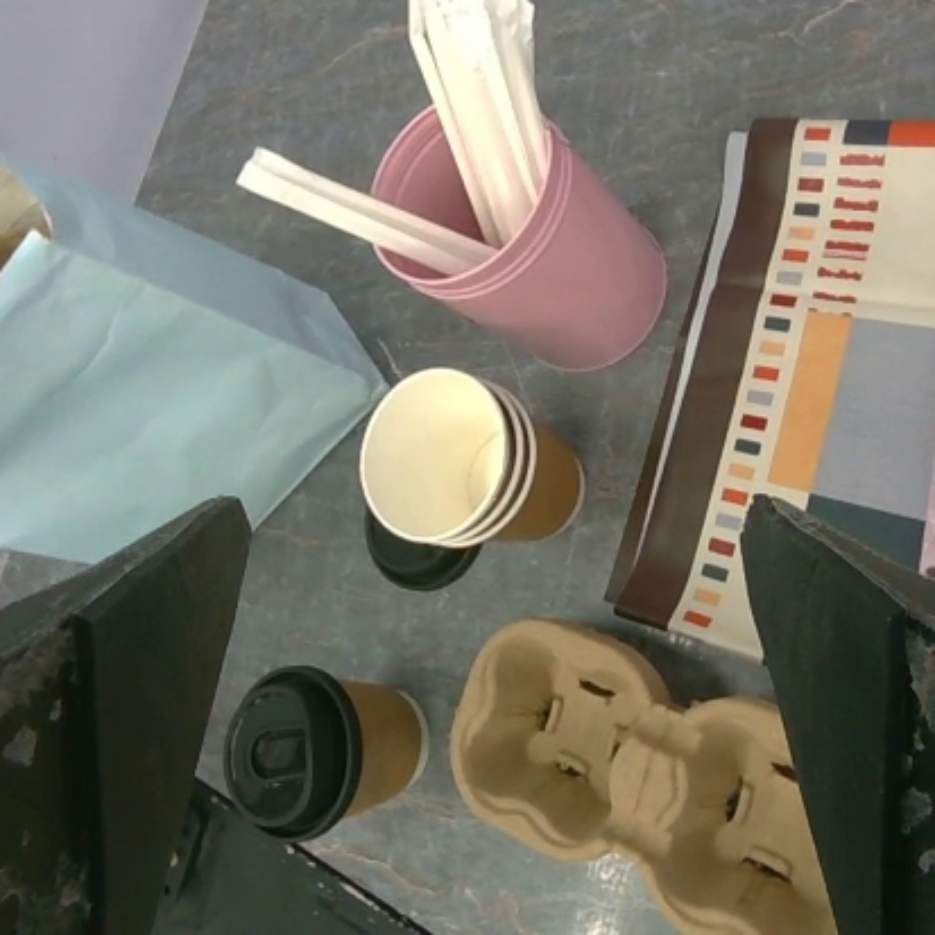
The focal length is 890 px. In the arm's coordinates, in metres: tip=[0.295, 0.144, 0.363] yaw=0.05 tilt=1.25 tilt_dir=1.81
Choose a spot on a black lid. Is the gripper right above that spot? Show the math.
Black lid: at (295, 741)
Going straight down, the gripper lands at: (849, 636)
Offset right in the image ≈ -0.267 m
Offset up in the image ≈ -0.048 m
Image right, in the arm's axes = (cos(yaw), sin(yaw)) = (cos(0.05), sin(0.05)) = (0.999, 0.050)
Image up, in the arm's axes = (-sin(yaw), cos(yaw)) = (-0.050, 0.999)
Move = offset right × image right + offset up × image up = -0.267 × (0.999, 0.050) + (-0.048) × (-0.050, 0.999) = (-0.264, -0.061) m
New position = tip + move = (0.295, 0.144) + (-0.264, -0.061) = (0.031, 0.083) m
Length of the move = √((-0.264)² + (-0.061)²) = 0.271 m
Lined up (within 0.02 m)? 0.271 ≥ 0.02, so no
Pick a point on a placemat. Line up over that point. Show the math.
Placemat: at (804, 385)
Going straight down, the gripper lands at: (849, 636)
Offset right in the image ≈ -0.006 m
Offset up in the image ≈ 0.131 m
Image right, in the arm's axes = (cos(yaw), sin(yaw)) = (cos(0.05), sin(0.05)) = (0.999, 0.050)
Image up, in the arm's axes = (-sin(yaw), cos(yaw)) = (-0.050, 0.999)
Move = offset right × image right + offset up × image up = -0.006 × (0.999, 0.050) + 0.131 × (-0.050, 0.999) = (-0.013, 0.131) m
New position = tip + move = (0.295, 0.144) + (-0.013, 0.131) = (0.282, 0.275) m
Length of the move = √((-0.013)² + 0.131²) = 0.132 m
Lined up before the move (within 0.02 m)? 0.132 ≥ 0.02, so no
